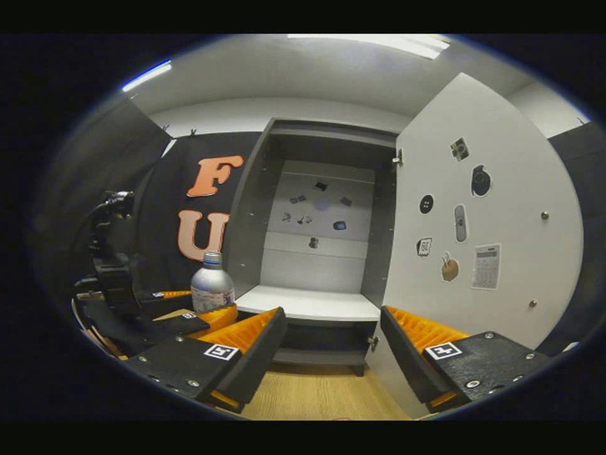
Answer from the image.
### What depth does the camera see the cabinet @ (312, 303) at in centimetres?
56.2

### Tell me how far into the scene the point at (250, 143) sits, measured from the camera. (in centimetres)
107.4

### Let me know the depth of the point at (450, 299). (in centimetres)
19.2

### quick check: the point at (392, 251) or the point at (353, 162) closer to cam?
point at (392, 251)

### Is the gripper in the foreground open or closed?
The gripper in the foreground is open.

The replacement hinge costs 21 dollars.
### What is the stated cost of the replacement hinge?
The replacement hinge costs 21 dollars.

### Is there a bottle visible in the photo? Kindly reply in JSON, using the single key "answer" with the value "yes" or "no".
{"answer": "yes"}

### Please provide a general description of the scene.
The wide-angle view shows an upright cabinet with its door swung open, and various stickers or pictures are attached to the door and the inner back panel. A bottle stands to the left, held near a second robotic gripper, and large orange letters hang on a dark backdrop behind it. Black and orange gripper fingers bearing square markers extend into the foreground.

